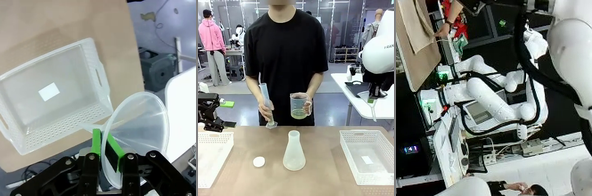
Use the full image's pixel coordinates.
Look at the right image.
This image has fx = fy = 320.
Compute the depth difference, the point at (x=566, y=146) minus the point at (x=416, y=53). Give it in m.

2.79

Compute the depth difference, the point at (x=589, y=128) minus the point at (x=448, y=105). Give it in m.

-1.37

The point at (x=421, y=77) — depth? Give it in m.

1.97

